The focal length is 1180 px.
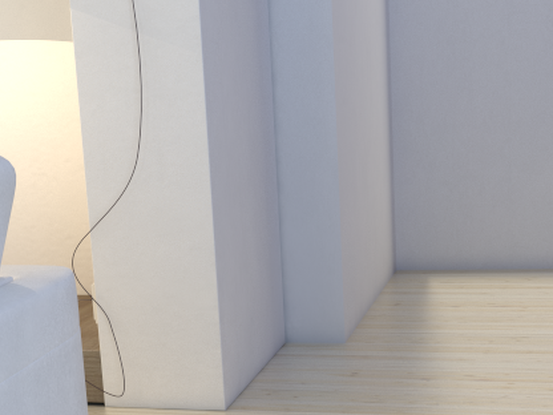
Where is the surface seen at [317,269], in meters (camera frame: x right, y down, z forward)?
(0.13, 0.20, 3.79)

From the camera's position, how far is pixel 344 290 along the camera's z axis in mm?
3817

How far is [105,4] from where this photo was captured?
306 cm

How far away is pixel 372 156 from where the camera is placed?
14.4 feet

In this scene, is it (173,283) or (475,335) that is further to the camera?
(475,335)

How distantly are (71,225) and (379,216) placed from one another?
121 cm

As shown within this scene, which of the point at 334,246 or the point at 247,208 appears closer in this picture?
the point at 247,208

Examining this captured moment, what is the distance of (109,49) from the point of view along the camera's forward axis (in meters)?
3.08

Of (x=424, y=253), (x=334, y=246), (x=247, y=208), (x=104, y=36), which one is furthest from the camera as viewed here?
(x=424, y=253)

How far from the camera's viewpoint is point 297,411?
3127mm

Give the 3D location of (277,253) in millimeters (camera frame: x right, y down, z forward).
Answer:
(1, 145, 3755)

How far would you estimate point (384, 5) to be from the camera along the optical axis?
4.68 metres

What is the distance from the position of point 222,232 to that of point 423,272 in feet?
6.10

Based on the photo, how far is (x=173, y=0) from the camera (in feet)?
9.91

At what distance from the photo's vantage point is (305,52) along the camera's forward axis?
3699 mm

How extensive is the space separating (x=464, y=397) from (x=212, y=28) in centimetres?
118

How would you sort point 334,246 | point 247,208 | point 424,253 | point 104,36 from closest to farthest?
point 104,36, point 247,208, point 334,246, point 424,253

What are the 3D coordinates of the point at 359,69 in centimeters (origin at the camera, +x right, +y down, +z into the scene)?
(28, -46, 412)

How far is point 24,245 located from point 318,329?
41.3 inches

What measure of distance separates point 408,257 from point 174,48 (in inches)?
83.8

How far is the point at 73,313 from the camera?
218cm

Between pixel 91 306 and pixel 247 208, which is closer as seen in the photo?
pixel 247 208

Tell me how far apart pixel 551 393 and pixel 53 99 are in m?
1.83
